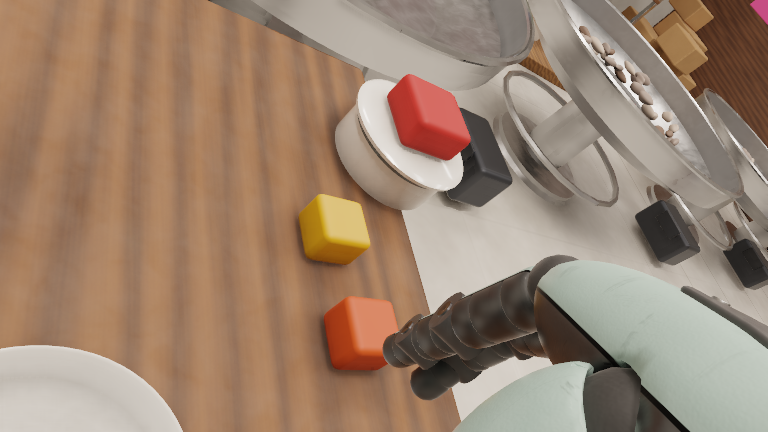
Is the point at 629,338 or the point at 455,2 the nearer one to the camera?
the point at 629,338

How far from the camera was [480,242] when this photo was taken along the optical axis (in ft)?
8.005

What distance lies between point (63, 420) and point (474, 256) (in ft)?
6.817

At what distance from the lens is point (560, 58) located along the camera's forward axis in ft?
7.954

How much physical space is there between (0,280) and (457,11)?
1969 millimetres

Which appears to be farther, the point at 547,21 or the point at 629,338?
the point at 547,21

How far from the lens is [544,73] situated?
4.311m

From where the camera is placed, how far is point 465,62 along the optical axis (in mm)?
1407

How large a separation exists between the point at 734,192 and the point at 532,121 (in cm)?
134.0

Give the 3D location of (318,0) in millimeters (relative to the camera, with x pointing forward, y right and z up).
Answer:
(1138, -134, 442)

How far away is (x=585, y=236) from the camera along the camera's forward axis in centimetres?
320.9

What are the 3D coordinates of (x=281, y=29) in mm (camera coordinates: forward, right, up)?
(2257, -416, 758)

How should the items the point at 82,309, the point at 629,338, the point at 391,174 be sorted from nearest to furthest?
1. the point at 629,338
2. the point at 82,309
3. the point at 391,174

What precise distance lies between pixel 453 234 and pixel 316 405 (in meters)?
1.878

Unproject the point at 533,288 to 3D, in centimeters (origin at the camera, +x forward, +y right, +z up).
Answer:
(12.0, 3.2, -1.6)

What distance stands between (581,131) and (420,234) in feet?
4.489

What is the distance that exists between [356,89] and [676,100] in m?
3.284

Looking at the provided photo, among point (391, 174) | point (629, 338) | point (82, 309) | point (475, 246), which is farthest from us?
point (475, 246)

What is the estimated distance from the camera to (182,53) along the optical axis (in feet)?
2.076

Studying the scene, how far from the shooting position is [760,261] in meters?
4.508

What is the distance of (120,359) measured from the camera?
41.0 cm

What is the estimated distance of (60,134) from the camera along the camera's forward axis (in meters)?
0.479

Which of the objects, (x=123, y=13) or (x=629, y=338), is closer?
(x=629, y=338)
